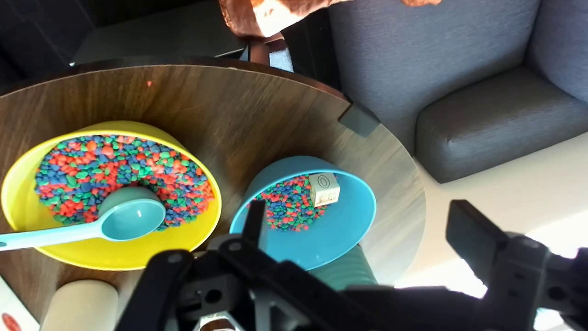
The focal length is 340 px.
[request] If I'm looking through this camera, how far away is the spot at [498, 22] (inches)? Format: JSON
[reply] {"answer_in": 43.4}
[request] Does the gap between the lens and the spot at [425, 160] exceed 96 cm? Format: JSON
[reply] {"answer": true}
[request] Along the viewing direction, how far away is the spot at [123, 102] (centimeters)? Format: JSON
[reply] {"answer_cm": 30.8}
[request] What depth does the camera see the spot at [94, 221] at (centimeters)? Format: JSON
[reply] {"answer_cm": 31.3}
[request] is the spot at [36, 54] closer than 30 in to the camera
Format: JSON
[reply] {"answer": false}
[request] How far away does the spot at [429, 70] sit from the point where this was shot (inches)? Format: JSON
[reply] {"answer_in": 45.4}
